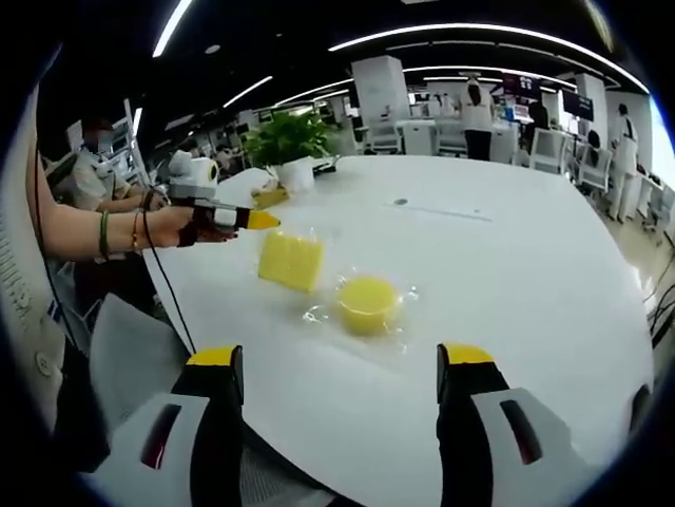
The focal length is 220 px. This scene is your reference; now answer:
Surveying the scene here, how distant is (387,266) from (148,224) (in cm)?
39.9

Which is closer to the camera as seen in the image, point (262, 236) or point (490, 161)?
point (262, 236)

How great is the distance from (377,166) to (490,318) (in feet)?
2.827

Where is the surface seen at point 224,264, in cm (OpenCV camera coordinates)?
(-29.3, 3.9, 51.5)

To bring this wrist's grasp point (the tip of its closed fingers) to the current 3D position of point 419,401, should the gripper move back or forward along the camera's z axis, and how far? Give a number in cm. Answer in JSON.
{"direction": "forward", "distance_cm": 6.2}

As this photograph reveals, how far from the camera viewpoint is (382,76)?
4.093 metres

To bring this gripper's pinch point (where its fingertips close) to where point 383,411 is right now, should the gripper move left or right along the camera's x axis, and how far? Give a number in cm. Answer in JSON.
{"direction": "right", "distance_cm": 3.7}

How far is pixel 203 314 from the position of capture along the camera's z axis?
37.4cm

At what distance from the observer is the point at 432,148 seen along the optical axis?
274.9cm

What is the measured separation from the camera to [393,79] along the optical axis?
4.067 meters

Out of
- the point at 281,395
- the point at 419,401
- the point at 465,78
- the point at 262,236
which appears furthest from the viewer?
the point at 465,78

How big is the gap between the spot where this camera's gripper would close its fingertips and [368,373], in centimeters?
14.4

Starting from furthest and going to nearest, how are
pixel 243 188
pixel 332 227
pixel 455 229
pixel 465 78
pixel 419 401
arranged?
pixel 465 78, pixel 243 188, pixel 332 227, pixel 455 229, pixel 419 401

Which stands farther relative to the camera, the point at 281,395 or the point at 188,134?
the point at 188,134

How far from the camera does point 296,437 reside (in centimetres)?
17.7

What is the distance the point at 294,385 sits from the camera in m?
0.237

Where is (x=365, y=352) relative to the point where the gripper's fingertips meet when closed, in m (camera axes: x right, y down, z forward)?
(0.022, 0.076, 0.134)

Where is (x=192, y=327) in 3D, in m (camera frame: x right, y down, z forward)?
(-0.284, 0.153, 0.345)

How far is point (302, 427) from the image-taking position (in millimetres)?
188

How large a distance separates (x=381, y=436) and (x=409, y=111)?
608.0 cm

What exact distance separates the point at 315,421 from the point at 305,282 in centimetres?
19.8

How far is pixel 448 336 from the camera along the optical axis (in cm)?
24.8

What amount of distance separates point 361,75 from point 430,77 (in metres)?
1.982

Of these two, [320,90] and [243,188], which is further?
[320,90]

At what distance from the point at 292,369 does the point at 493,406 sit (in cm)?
26.0

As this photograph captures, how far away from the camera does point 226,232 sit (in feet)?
1.038

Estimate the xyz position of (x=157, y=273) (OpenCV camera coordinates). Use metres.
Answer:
(-0.613, 0.080, 0.566)
